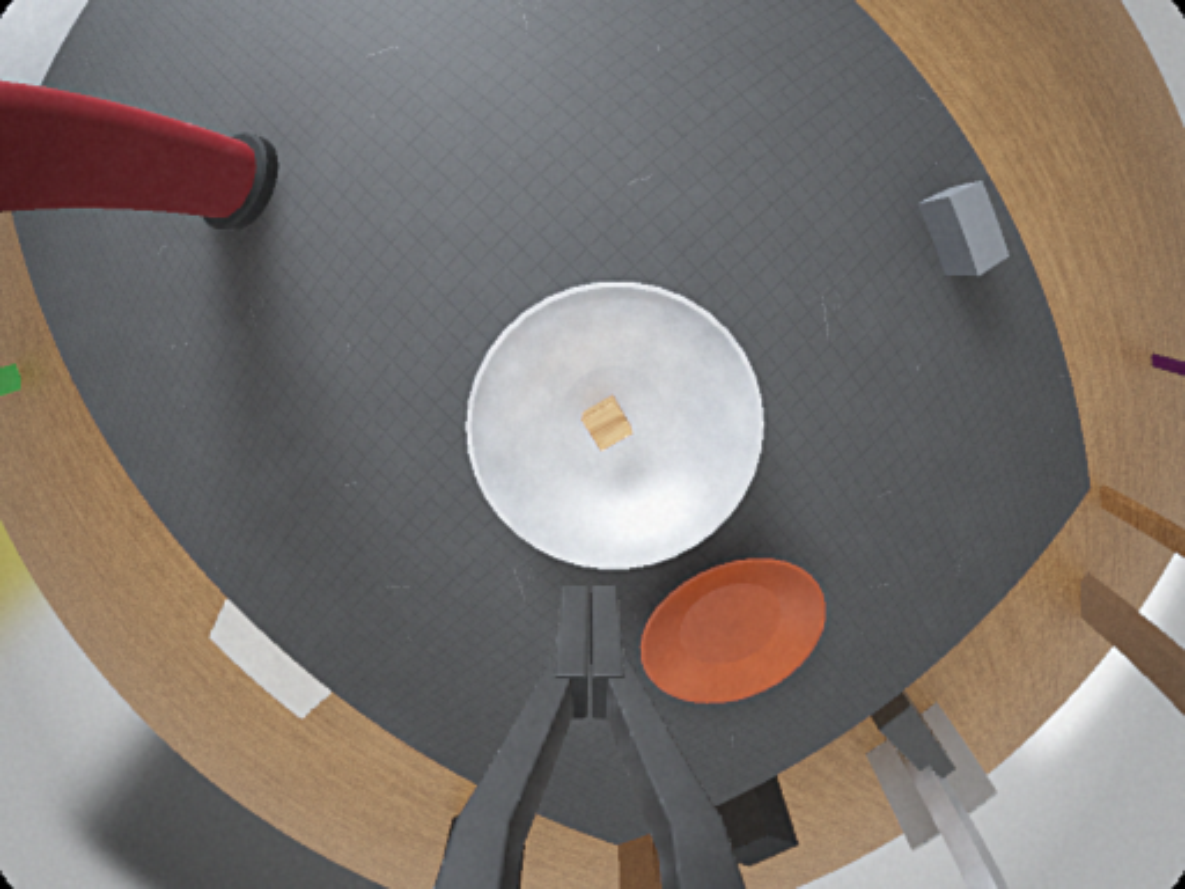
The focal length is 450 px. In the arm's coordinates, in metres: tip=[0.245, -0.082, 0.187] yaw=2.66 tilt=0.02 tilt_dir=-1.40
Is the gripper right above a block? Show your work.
Block: at (607, 422)
Spot straight below the gripper: (592, 432)
Offset right in the image ≈ 0.010 m
Offset up in the image ≈ 0.015 m
Image right, in the arm's axes = (cos(yaw), sin(yaw)) = (cos(2.66), sin(2.66)) = (-0.886, 0.463)
Image up, in the arm's axes = (-sin(yaw), cos(yaw)) = (-0.463, -0.886)
Move = offset right × image right + offset up × image up = 0.010 × (-0.886, 0.463) + 0.015 × (-0.463, -0.886) = (-0.016, -0.009) m
New position = tip + move = (0.245, -0.082) + (-0.016, -0.009) = (0.229, -0.091) m
Length of the move = √((-0.016)² + (-0.009)²) = 0.018 m
Lined up (within 0.02 m)? 0.018 < 0.02, so yes
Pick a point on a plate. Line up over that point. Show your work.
Plate: at (732, 630)
Spot straight below the gripper: (592, 432)
Offset right in the image ≈ 0.133 m
Offset up in the image ≈ -0.194 m
Image right, in the arm's axes = (cos(yaw), sin(yaw)) = (cos(2.66), sin(2.66)) = (-0.886, 0.463)
Image up, in the arm's axes = (-sin(yaw), cos(yaw)) = (-0.463, -0.886)
Move = offset right × image right + offset up × image up = 0.133 × (-0.886, 0.463) + (-0.194) × (-0.463, -0.886) = (-0.028, 0.233) m
New position = tip + move = (0.245, -0.082) + (-0.028, 0.233) = (0.217, 0.151) m
Length of the move = √((-0.028)² + 0.233²) = 0.235 m
Lined up to begin with (within 0.02 m)? 0.235 ≥ 0.02, so no
